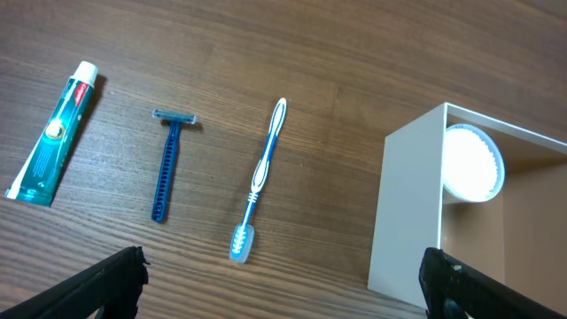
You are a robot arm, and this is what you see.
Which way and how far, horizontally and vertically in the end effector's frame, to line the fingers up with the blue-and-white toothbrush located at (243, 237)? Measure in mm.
39 millimetres left and 116 millimetres down
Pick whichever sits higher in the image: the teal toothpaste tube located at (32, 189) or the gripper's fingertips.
The teal toothpaste tube located at (32, 189)
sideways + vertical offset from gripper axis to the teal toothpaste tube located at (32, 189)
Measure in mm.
229 millimetres left and 66 millimetres down
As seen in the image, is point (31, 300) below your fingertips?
Yes
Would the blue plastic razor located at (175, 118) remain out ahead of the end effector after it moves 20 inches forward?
No
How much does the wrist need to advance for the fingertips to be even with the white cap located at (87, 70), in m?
0.225 metres
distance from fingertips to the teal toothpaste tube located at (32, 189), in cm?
28.2 centimetres
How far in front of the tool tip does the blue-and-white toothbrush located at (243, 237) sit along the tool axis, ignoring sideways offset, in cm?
14.4 centimetres
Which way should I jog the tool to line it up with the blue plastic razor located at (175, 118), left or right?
Left
